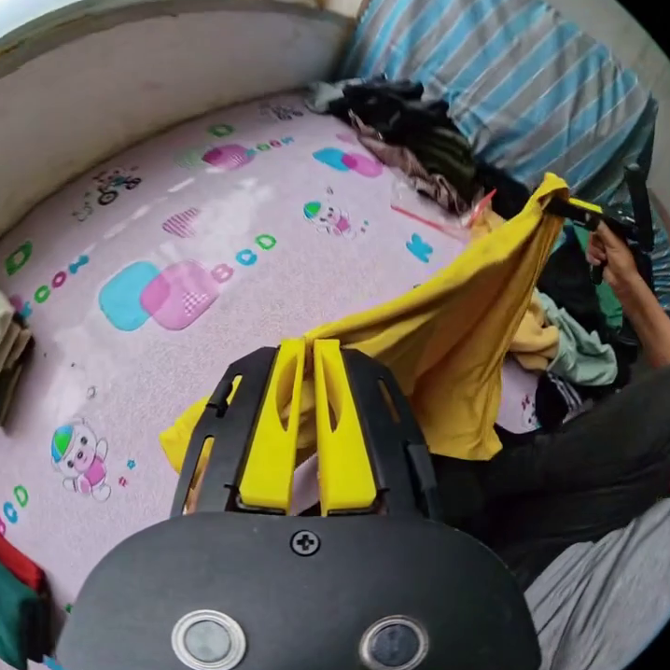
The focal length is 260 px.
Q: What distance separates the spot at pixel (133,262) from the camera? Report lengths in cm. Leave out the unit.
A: 48.5
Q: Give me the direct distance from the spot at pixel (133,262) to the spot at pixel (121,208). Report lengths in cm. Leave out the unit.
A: 22.3
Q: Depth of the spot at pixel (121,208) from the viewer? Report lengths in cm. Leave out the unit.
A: 52.4
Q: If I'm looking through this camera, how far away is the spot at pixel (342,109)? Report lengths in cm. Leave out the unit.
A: 97.3
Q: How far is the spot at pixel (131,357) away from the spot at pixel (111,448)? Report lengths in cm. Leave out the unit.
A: 18.3
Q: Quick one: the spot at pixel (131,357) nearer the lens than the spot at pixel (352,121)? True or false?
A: True.
